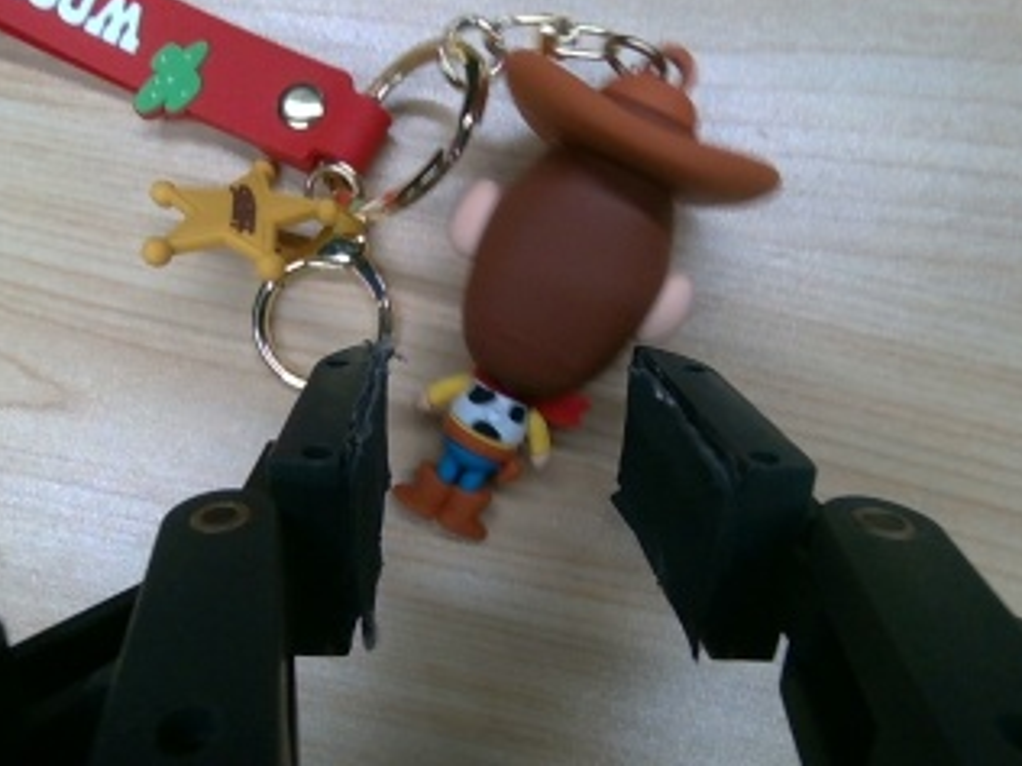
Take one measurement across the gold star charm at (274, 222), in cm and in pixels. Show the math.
Actual span ≈ 2.8 cm
Edges: (175, 209), (358, 233)
Span in the image = √((358 − 175)² + (233 − 209)²) = 185 px
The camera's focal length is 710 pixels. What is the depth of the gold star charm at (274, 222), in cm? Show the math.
Depth = focal length × actual span ÷ span in the image = 710 × 2.8 ÷ 185 = 10.7 cm
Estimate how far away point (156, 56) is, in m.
0.11
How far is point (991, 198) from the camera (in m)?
0.12
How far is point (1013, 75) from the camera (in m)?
0.12
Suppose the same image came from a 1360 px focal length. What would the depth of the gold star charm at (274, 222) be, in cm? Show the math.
Depth = focal length × actual span ÷ span in the image = 1360 × 2.8 ÷ 185 = 20.6 cm
